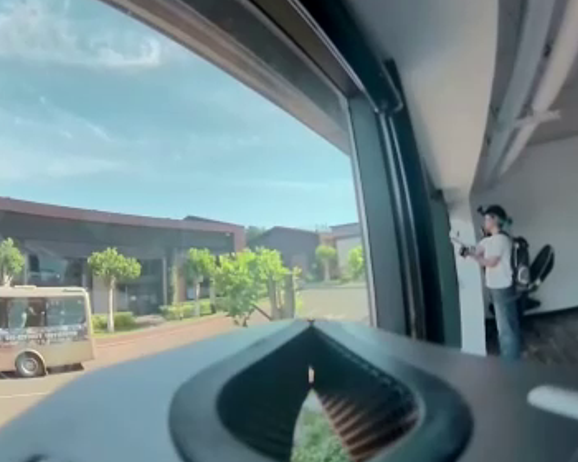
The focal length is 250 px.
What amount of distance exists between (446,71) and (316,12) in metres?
0.438

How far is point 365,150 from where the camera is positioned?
1.595ft

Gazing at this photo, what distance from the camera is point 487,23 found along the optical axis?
0.298 meters

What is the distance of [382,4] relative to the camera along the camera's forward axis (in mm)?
300

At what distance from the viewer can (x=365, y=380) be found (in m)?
0.076

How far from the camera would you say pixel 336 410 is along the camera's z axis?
0.310 ft

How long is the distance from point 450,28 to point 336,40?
11.78 inches

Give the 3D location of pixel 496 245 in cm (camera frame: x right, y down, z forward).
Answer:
(184.2, 16.5, 183.1)

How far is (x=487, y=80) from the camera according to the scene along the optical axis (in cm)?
45.8

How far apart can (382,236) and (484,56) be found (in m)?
0.479

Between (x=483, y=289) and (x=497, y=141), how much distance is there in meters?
1.445

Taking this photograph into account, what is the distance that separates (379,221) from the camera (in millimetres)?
474

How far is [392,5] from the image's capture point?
30.0cm

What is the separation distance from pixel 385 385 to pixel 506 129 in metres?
1.587

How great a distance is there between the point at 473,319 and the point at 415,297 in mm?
2226

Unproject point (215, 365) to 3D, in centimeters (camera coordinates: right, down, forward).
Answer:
(-2.3, 4.2, 7.3)

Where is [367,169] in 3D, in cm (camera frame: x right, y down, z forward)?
(16.1, -12.6, 48.5)

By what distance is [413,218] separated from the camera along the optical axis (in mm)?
455
